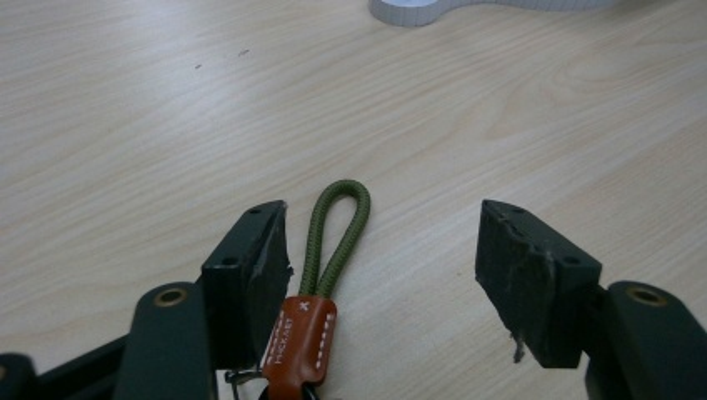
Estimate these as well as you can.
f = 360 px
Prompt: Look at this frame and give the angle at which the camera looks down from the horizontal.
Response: 57°

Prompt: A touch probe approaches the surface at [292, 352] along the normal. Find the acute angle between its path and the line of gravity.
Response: 7°

